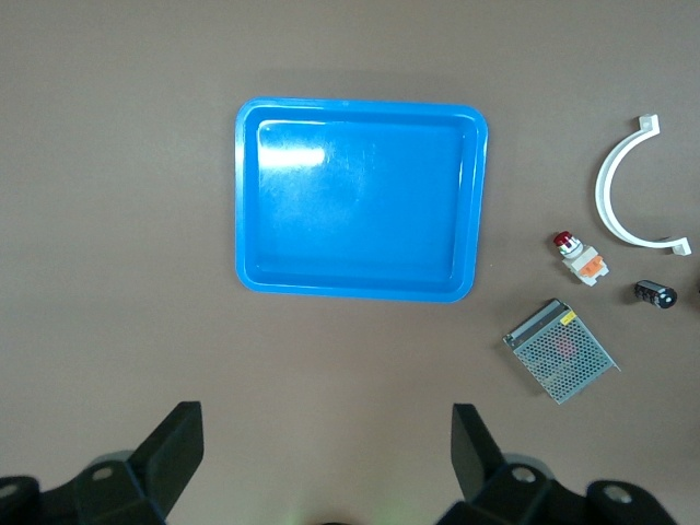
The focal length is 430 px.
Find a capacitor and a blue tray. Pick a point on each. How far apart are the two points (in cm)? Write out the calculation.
Capacitor: at (652, 292), depth ≈ 57.4 cm
Blue tray: at (358, 194), depth ≈ 60.1 cm
Offset across the image ≈ 42.5 cm
Depth offset = 60.1 − 57.4 = 2.7 cm
Straight-line distance = √(offset across the image² + depth offset²) = √(42.5² + 2.7²) = 42.6 cm
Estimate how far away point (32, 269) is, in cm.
64.1
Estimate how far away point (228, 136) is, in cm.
59.3
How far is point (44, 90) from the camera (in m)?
0.591
